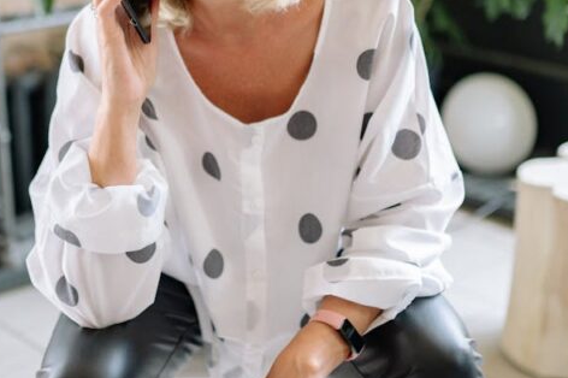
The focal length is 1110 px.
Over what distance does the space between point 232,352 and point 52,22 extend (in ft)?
4.99

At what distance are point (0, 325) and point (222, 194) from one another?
51.7 inches

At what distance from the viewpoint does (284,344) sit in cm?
173

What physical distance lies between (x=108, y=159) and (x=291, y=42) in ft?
1.12

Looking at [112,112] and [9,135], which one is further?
[9,135]

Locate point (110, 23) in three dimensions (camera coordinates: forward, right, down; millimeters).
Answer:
(1519, -242, -230)

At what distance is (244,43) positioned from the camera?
5.46 ft

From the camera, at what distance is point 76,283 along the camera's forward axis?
1.52m

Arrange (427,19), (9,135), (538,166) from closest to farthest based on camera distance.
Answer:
1. (538,166)
2. (9,135)
3. (427,19)

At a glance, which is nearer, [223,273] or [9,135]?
[223,273]

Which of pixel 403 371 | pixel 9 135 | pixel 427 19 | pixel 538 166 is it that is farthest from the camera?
pixel 427 19

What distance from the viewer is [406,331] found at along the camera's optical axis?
154 centimetres

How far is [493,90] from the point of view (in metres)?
3.55

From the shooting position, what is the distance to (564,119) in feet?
12.4

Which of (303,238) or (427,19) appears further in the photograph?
(427,19)

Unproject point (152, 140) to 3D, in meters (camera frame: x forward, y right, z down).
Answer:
(1.68, -0.20, -0.07)

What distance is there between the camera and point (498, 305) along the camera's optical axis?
9.51 feet

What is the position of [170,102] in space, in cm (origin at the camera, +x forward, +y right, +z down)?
(166, -17, -13)

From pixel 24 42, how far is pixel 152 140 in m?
1.78

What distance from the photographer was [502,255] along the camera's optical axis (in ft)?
10.5

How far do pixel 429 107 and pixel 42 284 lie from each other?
0.63 m

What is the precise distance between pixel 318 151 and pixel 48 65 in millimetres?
1922

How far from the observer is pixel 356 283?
1.52 meters
